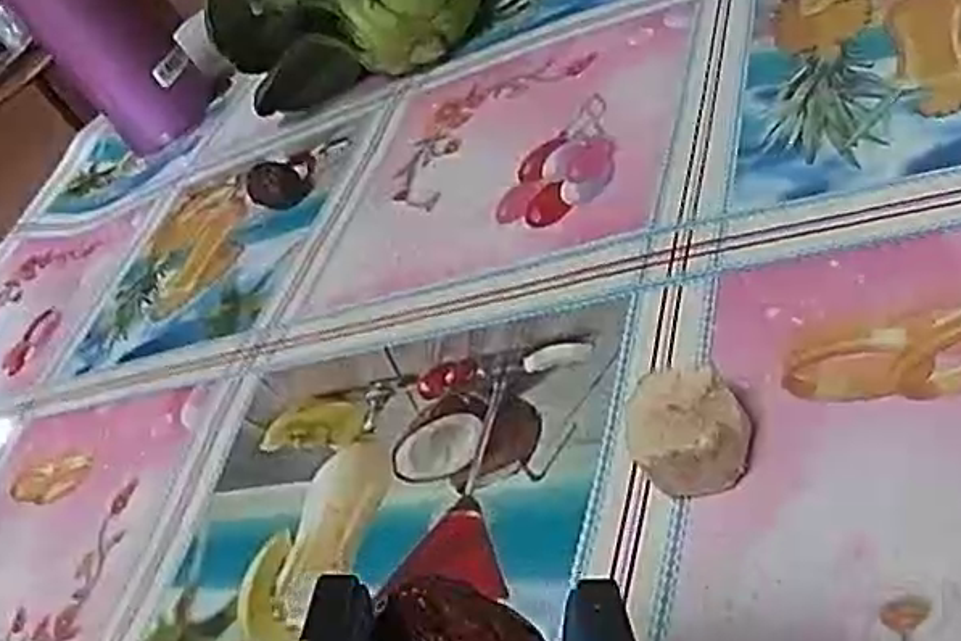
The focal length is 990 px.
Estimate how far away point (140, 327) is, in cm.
38.4
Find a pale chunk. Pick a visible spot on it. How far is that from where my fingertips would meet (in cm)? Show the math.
Where the fingertips would meet: at (475, 621), depth ~ 12.9 cm
Pale chunk: at (689, 437), depth ~ 17.9 cm
Forward = object depth - fingertip depth = 17.9 - 12.9 = 5.0 cm
Right of the fingertips ~ 4.0 cm
Down from the fingertips ~ -2.0 cm
Distance = sqrt(forward**2 + right**2 + down**2) = sqrt(5.0**2 + 4.0**2 + (-2.0)**2) = 6.7 cm
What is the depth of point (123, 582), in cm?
26.8
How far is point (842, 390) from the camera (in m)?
0.184
